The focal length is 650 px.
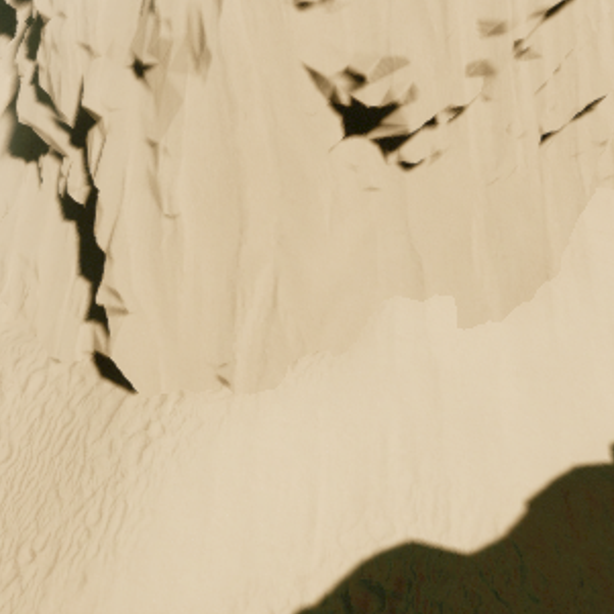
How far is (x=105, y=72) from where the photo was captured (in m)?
14.9

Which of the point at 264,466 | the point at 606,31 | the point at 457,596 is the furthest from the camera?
the point at 606,31

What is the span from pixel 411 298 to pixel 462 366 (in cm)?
154

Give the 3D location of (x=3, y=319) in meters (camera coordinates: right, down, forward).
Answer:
(-7.95, 0.34, 16.31)

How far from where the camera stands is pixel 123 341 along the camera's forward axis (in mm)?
13192

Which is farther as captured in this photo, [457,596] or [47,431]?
[47,431]

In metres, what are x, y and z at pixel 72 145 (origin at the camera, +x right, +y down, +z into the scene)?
(-6.31, -4.30, 16.34)

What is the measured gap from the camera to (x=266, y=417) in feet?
42.7

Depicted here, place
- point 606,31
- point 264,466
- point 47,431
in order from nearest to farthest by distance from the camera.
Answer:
point 264,466 → point 47,431 → point 606,31

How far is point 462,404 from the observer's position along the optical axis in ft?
44.9

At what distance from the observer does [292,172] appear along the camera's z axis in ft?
45.4

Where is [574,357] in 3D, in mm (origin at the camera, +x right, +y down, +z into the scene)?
(5006, 778, 14387)

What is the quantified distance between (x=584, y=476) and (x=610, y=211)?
659cm

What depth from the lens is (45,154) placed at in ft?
57.0

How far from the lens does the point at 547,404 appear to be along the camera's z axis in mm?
13931

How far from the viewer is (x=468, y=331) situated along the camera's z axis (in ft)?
46.4

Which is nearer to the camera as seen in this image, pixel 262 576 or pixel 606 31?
pixel 262 576

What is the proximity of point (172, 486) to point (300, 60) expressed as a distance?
875cm

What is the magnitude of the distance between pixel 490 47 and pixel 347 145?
11.1ft

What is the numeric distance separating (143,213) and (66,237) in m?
4.03

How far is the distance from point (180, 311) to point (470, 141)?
23.4 ft

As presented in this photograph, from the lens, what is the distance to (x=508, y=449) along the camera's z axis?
527 inches

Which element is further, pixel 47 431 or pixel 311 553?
pixel 47 431
